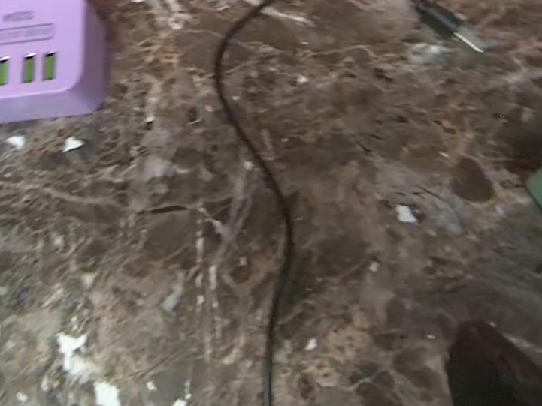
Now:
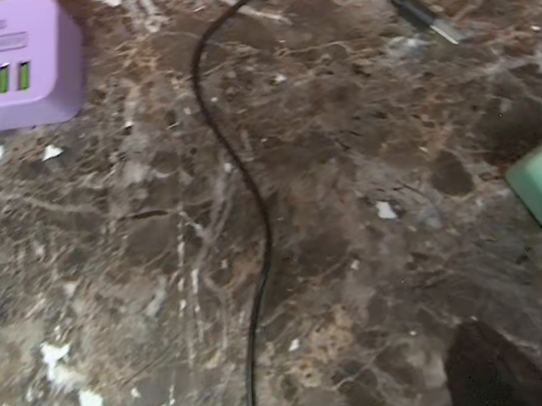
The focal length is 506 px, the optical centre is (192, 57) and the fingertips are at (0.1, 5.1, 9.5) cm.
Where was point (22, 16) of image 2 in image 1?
[49, 7]
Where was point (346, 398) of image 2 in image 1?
[363, 399]
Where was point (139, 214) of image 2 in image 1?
[158, 208]
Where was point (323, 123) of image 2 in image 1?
[345, 125]
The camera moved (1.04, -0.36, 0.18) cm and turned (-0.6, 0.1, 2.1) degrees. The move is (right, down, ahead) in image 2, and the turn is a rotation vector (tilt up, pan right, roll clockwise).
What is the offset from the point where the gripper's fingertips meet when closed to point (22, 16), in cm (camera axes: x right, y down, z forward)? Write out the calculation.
In image 1: (49, 7)
Lens distortion: small
With the camera's turn undone = (49, 7) rotated by (0.6, -0.1, -2.1) degrees = (46, 7)
Parallax in x = 46 - 22 = 24 px
Pixels from centre = 46 - 192 = -146 px
Depth = (focal length · move right - pixels from centre · move ahead) / parallax = (506 · 1.04 - (-146) · 0.18) / 24 = (526.24 - (-26.28)) / 24 = 552.52 / 24 = 23.0 cm
Right of the camera = (x - centre x) · depth / focal length = (22 - 192) · 23.0 / 506 = -7.7 cm
Down from the camera = (y - centre y) · depth / focal length = (16 - 57) · 23.0 / 506 = -1.9 cm
From the fingertips = (right, down, depth) - fingertips = (-7.7, -1.9, 23.0) - (0.1, 5.1, 9.5) = (-7.8, -7.0, 13.5) cm
Would closing now pinch that exact spot? no
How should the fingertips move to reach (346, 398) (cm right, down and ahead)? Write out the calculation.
In image 1: (363, 399)
Lens distortion: small
With the camera's turn undone = (363, 399) rotated by (0.6, -0.1, -2.1) degrees = (373, 385)
Parallax in x = 373 - 346 = 27 px
Pixels from centre = 373 - 192 = 181 px
Depth = (focal length · move right - pixels from centre · move ahead) / parallax = (506 · 1.04 - 181 · 0.18) / 27 = (526.24 - 32.58) / 27 = 493.66 / 27 = 18.3 cm
Right of the camera ≈ 5.6 cm
Down from the camera ≈ 11.5 cm
From the fingertips = (right, down, depth) - fingertips = (5.6, 11.5, 18.3) - (0.1, 5.1, 9.5) = (5.5, 6.4, 8.8) cm
Would closing now pinch that exact spot? no
